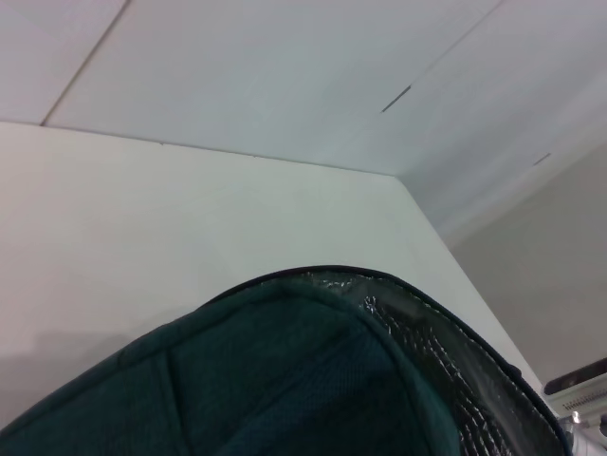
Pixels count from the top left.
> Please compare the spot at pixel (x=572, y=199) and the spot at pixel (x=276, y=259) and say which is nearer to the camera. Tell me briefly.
the spot at pixel (x=276, y=259)
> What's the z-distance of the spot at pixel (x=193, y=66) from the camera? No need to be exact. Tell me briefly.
About 439 millimetres.
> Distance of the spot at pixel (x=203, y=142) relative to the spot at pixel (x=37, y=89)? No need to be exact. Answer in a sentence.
They're about 176 millimetres apart.
